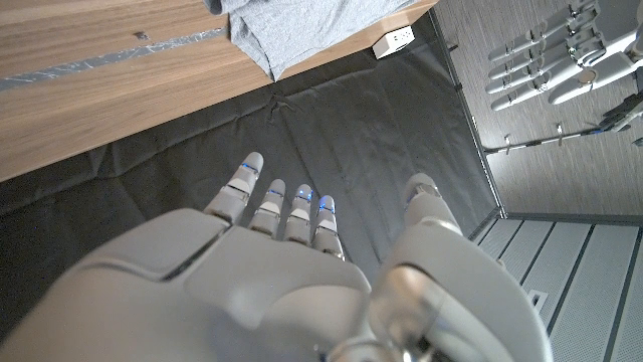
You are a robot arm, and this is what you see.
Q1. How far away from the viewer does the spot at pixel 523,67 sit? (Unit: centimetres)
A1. 31.2 centimetres or so.

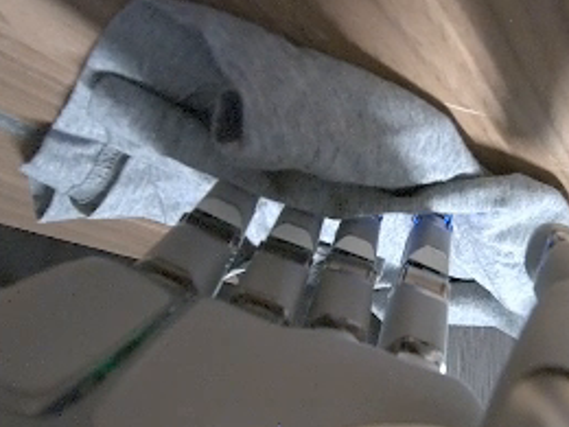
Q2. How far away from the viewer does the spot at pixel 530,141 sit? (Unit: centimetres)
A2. 16.2 centimetres or so.

